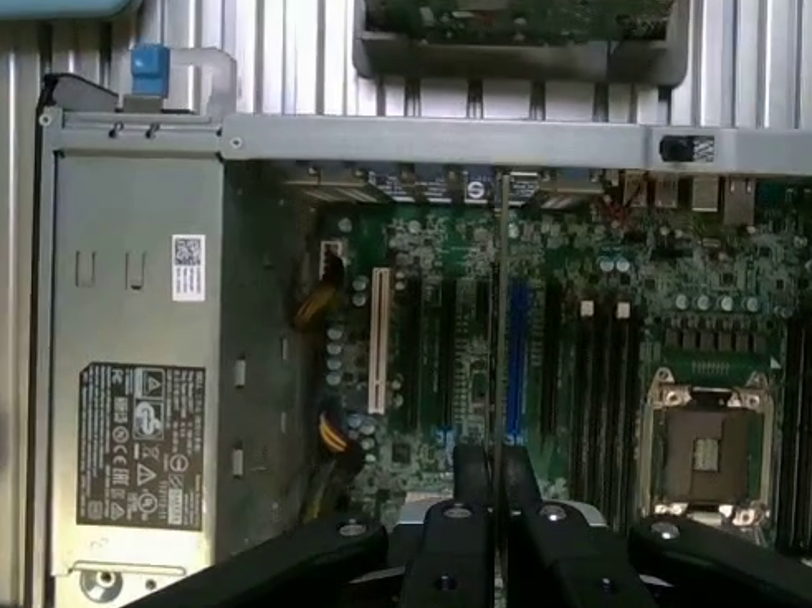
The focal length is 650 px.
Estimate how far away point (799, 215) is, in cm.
38.2
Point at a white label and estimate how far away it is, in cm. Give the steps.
Position in the image: (189, 245)
Endpoints: (188, 235), (188, 301)
Size in the image = 301 - 235 = 66 px
Real size ≈ 2.5 cm
Depth = focal length · real size / size in the image = 650 · 2.5 / 66 = 24.6 cm
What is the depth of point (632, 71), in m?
0.402
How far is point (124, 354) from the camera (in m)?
0.250
